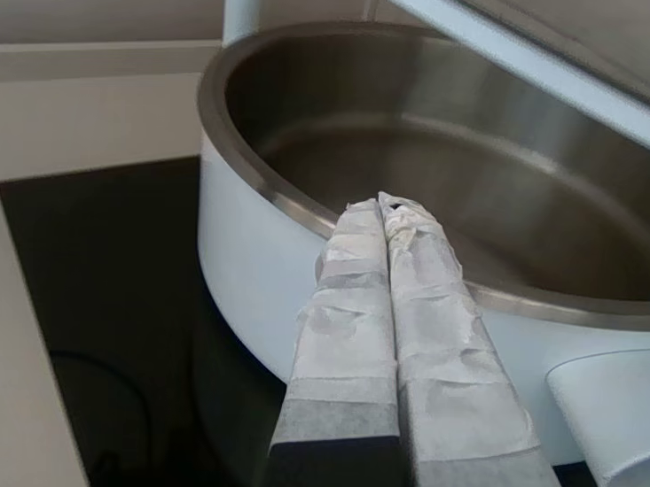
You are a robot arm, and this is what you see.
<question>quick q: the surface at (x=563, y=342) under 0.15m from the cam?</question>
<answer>no</answer>
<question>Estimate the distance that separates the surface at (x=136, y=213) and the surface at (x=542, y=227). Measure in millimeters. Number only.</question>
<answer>292</answer>
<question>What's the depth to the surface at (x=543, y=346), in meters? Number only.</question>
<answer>0.216</answer>
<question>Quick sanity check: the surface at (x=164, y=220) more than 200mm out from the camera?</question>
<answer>yes</answer>
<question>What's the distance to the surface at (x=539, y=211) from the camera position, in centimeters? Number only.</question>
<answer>43.3</answer>
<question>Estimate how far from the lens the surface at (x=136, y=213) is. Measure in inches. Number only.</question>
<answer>15.1</answer>
